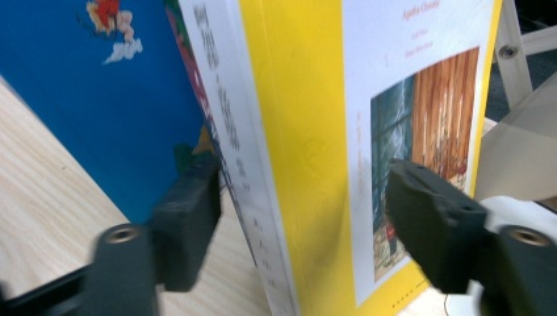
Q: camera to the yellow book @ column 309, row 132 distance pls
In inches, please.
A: 3.7 inches
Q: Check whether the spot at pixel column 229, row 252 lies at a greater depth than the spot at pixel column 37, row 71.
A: yes
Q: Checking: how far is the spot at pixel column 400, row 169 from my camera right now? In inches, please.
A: 3.5 inches
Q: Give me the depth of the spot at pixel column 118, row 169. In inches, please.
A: 6.2 inches
